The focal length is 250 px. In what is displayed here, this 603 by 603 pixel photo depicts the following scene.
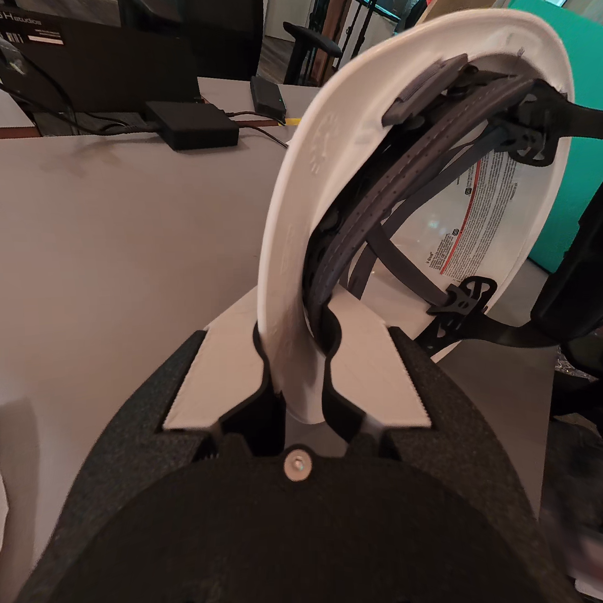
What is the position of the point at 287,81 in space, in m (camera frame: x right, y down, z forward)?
(-0.054, -0.848, 0.976)

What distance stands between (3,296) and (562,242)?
0.71 metres

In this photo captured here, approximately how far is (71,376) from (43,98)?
386 mm

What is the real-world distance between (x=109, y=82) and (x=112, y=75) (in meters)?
0.01

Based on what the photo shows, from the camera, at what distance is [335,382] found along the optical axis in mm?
74

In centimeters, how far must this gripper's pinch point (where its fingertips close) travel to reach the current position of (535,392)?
32.1

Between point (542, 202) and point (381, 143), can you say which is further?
point (542, 202)

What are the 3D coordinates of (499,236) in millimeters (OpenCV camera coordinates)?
(144, -48, 184)

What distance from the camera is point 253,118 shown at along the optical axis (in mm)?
460

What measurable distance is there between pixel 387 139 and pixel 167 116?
0.35 meters

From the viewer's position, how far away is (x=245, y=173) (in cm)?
35.3

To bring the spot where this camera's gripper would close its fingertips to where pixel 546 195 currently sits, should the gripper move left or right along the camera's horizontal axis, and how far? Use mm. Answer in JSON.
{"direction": "right", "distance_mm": 162}

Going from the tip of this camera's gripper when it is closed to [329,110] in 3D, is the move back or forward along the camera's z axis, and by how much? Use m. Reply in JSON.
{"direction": "back", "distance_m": 0.081}

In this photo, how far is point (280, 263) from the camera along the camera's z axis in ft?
0.27

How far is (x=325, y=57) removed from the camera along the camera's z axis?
298.8 centimetres

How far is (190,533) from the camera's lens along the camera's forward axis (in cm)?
4.3

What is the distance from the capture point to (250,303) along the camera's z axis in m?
0.11

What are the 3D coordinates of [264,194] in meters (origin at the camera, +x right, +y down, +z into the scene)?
(-0.050, -0.143, 0.339)

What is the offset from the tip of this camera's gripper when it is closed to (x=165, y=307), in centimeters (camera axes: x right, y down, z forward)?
(-11.1, 1.9, 5.4)

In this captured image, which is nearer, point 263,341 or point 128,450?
point 128,450

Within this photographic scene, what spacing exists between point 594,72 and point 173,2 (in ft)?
3.42

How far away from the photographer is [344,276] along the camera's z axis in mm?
136

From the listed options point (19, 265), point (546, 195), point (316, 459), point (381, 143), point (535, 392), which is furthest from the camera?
point (535, 392)

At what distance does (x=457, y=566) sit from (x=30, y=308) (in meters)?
0.25

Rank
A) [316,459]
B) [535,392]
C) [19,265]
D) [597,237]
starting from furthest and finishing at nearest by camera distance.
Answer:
[535,392] → [19,265] → [597,237] → [316,459]

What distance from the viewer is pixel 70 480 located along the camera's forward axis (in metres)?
0.14

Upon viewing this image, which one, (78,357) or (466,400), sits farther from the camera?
(78,357)
